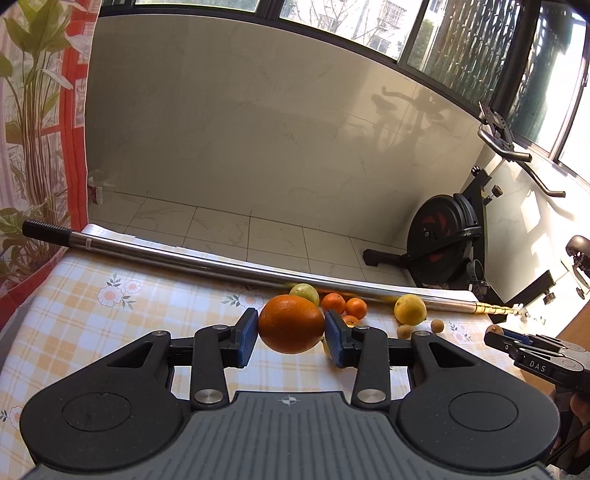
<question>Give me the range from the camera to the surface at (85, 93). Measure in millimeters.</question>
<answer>503 millimeters</answer>
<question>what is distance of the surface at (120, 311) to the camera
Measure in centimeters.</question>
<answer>30 centimeters</answer>
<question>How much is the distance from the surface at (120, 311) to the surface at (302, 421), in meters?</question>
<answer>0.34 meters</answer>
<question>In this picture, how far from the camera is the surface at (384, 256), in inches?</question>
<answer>55 inches</answer>
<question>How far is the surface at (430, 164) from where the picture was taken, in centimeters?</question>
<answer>127 centimeters</answer>
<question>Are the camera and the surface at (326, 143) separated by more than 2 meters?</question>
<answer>no</answer>
